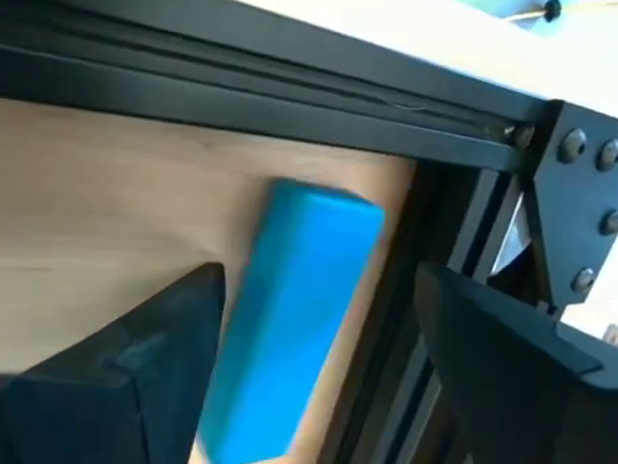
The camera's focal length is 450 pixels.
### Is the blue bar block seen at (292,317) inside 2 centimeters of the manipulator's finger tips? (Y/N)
Y.

